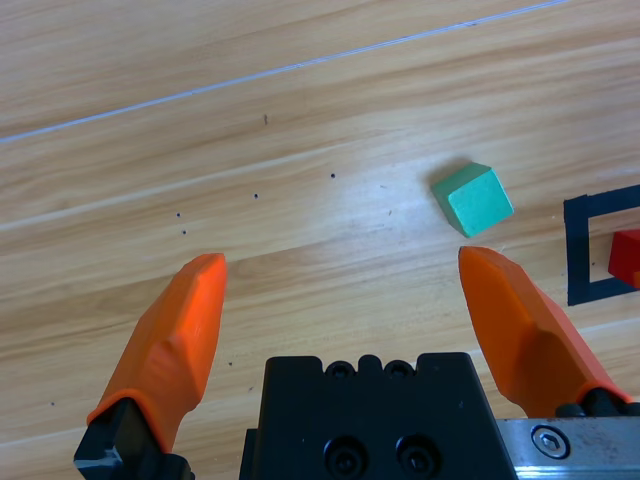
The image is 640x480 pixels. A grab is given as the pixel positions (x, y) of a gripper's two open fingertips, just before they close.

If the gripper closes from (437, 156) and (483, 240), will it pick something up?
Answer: Yes

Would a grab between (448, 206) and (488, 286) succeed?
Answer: No

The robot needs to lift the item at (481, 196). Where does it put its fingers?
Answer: [[432, 216], [500, 176]]

